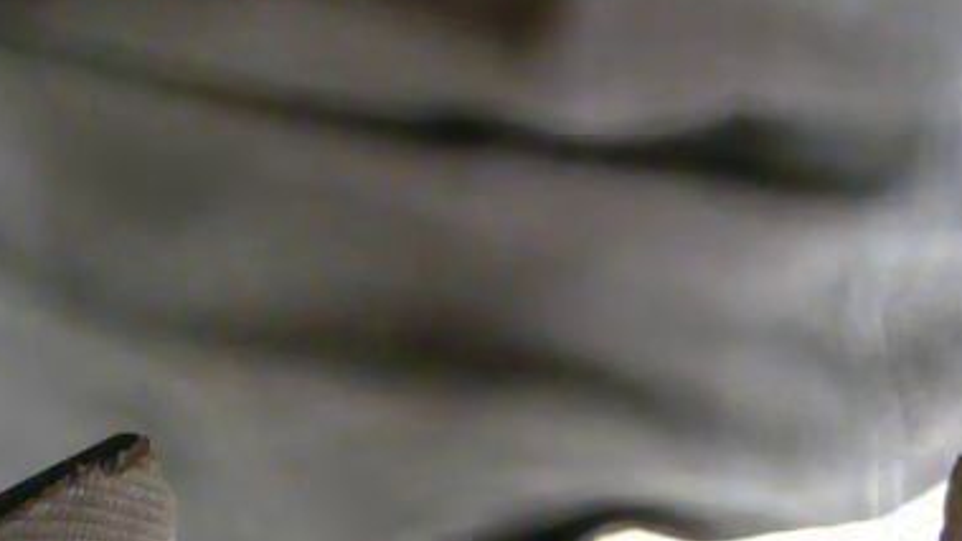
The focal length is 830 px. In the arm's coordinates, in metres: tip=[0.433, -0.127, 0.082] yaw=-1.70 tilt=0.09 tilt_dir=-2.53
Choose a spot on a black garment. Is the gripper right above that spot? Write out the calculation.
Black garment: at (562, 125)
Where the gripper would land: (525, 139)
Gap right in the picture ≈ 0.008 m
Gap up in the picture ≈ 0.003 m
Picture right, in the arm's axes = (cos(yaw), sin(yaw)) = (cos(-1.70), sin(-1.70)) = (-0.129, -0.992)
Picture up, in the arm's axes = (-sin(yaw), cos(yaw)) = (0.992, -0.129)
Move = gap right × picture right + gap up × picture up = 0.008 × (-0.129, -0.992) + 0.003 × (0.992, -0.129) = (0.002, -0.008) m
New position = tip + move = (0.433, -0.127) + (0.002, -0.008) = (0.435, -0.135) m
Length of the move = √(0.002² + (-0.008)²) = 0.008 m
Lined up (within 0.02 m)? 0.008 < 0.02, so yes
